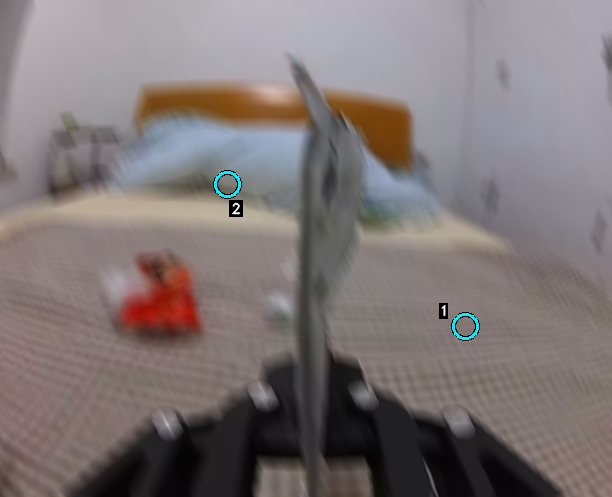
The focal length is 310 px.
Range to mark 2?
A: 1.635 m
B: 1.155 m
B
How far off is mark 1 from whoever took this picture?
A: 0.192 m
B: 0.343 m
B
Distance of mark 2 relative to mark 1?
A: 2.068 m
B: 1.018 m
B
